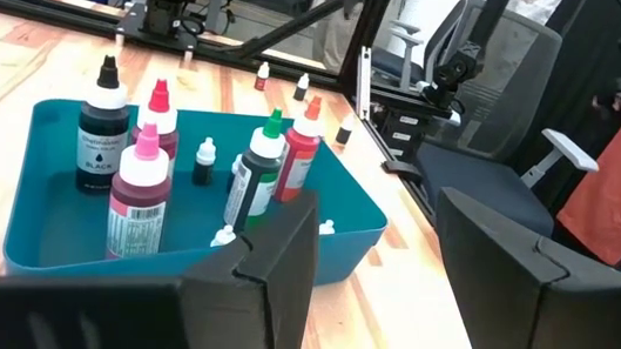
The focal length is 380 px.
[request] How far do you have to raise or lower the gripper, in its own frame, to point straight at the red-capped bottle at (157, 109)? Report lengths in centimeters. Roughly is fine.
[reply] Down: 2 centimeters
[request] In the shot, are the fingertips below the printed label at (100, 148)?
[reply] Yes
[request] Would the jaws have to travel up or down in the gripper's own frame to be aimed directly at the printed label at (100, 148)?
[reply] Down
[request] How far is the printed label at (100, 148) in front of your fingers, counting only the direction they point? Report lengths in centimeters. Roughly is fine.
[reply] 19 centimeters
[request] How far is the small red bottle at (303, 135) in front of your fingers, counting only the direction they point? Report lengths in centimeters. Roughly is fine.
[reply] 27 centimeters
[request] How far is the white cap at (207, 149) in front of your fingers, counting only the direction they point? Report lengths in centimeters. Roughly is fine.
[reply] 26 centimeters
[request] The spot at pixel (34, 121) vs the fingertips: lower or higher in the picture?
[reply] Higher
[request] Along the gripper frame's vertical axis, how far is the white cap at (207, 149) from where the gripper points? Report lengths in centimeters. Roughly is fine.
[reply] Down: 8 centimeters
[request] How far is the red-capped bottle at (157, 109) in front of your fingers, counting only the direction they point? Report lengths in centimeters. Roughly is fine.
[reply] 18 centimeters
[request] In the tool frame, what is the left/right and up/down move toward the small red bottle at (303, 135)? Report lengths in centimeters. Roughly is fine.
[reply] Left: 5 centimeters, then down: 7 centimeters
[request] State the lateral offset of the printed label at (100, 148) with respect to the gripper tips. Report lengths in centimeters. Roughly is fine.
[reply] Left: 21 centimeters
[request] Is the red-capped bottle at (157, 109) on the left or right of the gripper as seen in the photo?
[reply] Left
